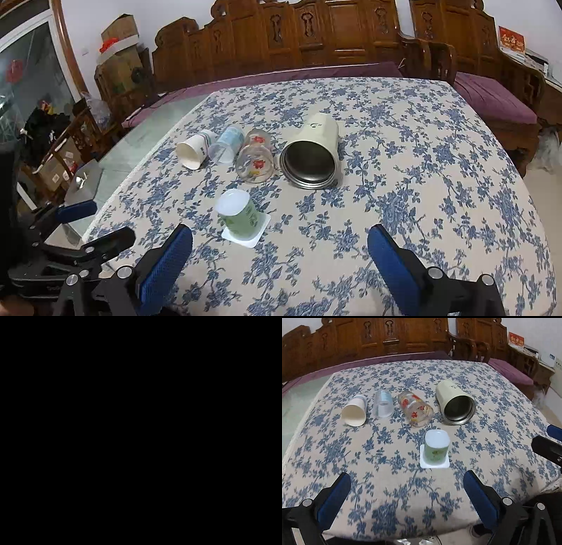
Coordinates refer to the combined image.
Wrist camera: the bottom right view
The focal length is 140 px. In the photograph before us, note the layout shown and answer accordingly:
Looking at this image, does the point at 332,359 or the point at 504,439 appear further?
the point at 332,359

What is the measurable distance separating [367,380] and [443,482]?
532 mm

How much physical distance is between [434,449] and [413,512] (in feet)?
0.40

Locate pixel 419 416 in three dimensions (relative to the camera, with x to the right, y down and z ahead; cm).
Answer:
(-0.5, -4.1, 37.9)

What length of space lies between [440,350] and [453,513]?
1462mm

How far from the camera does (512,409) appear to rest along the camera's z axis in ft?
1.47

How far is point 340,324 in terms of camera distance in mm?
929

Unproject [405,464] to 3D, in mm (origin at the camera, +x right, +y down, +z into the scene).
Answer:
(-35, 69, 290)

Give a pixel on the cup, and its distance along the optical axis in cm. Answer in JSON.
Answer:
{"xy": [436, 448], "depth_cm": 24.8}

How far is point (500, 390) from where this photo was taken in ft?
1.80

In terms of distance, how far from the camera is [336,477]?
252 mm

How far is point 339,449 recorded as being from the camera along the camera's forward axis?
0.996 ft

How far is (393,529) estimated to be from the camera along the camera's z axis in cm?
19.4

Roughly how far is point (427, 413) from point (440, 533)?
0.956 feet

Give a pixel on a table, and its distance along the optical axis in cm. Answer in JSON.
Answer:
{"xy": [385, 483], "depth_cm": 25.5}

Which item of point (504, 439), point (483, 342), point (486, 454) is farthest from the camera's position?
point (483, 342)

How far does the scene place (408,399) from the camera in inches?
14.05

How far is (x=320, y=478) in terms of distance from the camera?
0.24 metres

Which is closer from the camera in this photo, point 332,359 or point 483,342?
point 483,342
